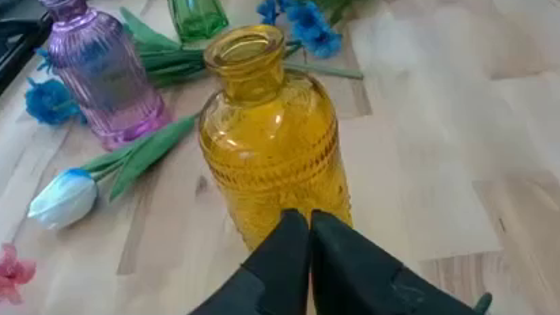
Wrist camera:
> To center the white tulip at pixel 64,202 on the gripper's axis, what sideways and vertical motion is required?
left 15.4 centimetres, down 8.3 centimetres
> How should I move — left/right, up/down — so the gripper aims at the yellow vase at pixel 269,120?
left 1.0 centimetres, up 0.4 centimetres
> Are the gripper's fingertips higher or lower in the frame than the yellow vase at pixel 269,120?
lower
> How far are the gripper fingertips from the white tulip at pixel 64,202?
25.0 centimetres
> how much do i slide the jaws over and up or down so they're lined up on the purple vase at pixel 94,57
left 13.8 centimetres, up 1.1 centimetres
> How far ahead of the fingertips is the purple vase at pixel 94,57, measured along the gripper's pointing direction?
22.8 centimetres
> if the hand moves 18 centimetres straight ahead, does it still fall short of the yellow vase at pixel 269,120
no
